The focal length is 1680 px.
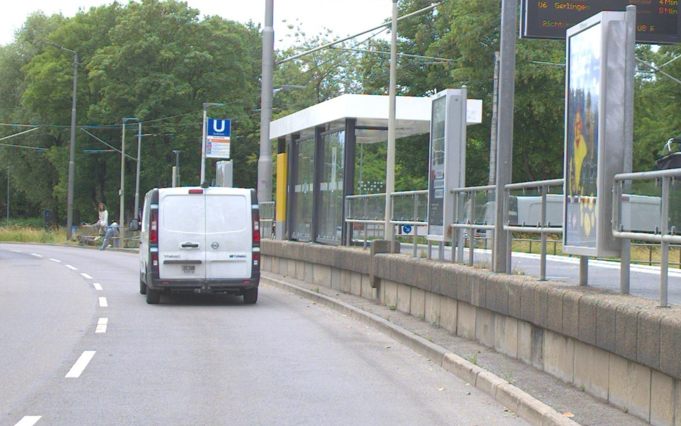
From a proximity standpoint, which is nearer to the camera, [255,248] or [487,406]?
[487,406]

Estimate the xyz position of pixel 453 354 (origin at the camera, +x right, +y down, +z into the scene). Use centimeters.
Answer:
(115, 143, 1709)

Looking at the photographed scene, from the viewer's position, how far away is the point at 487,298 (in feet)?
57.2

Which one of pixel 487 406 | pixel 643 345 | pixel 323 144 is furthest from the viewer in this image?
pixel 323 144

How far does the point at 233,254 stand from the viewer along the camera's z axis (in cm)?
2692

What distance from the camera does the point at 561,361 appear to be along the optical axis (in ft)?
46.8

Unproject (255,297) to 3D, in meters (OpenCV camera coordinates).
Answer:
(-1.39, 1.38, 27.63)

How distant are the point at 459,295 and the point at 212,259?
8.25 meters

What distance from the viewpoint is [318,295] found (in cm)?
3068

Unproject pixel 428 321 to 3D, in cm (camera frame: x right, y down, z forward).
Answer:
(116, 142, 2207)

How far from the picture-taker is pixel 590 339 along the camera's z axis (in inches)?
499

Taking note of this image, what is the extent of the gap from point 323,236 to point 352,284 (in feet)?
16.1

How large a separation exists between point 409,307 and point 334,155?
1025cm

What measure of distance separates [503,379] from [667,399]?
12.6 feet

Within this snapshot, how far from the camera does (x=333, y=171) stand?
3387cm

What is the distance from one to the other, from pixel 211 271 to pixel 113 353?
28.2ft

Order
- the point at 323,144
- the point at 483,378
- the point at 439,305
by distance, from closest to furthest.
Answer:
the point at 483,378
the point at 439,305
the point at 323,144

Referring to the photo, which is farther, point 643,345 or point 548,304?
point 548,304

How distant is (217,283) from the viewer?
26.9 metres

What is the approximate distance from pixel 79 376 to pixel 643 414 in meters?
6.22

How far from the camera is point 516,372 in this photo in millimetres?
15043

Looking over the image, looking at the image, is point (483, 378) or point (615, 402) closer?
point (615, 402)

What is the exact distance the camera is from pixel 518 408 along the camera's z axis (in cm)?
1321
